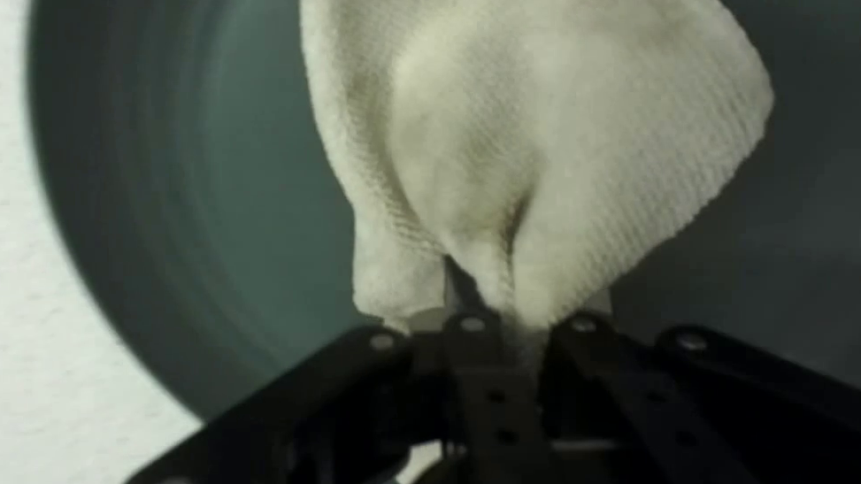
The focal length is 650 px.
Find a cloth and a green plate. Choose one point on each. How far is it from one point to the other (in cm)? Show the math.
Cloth: at (542, 91), depth ≈ 14.6 cm
Green plate: at (200, 206), depth ≈ 21.4 cm
Gap in the image plane ≈ 9.8 cm
Depth gap = 21.4 - 14.6 = 6.8 cm
Distance = √(gap in the image plane² + depth gap²) = √(9.8² + 6.8²) = 11.9 cm
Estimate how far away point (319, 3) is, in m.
0.148
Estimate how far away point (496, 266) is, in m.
0.143
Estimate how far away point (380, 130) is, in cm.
15.7
